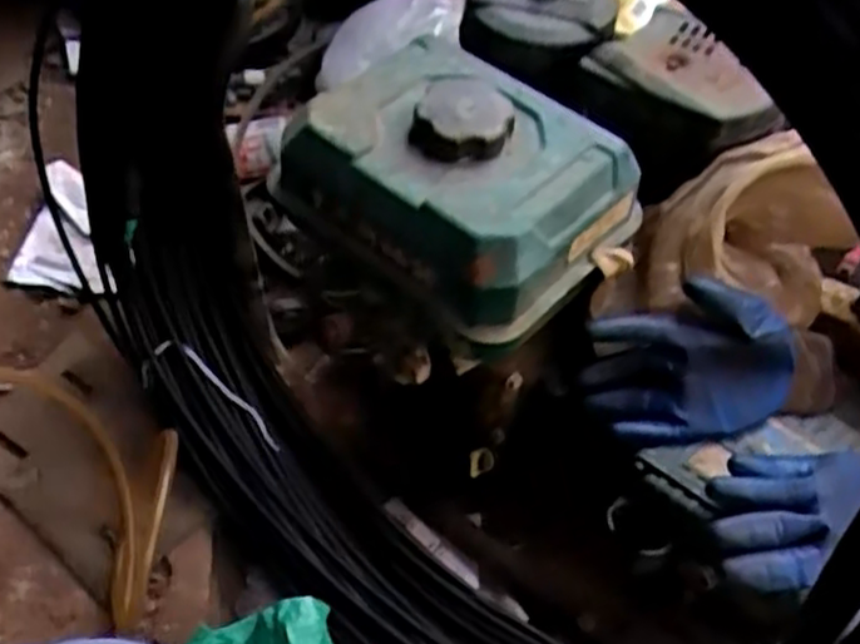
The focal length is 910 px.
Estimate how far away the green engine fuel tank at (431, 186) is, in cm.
68.2
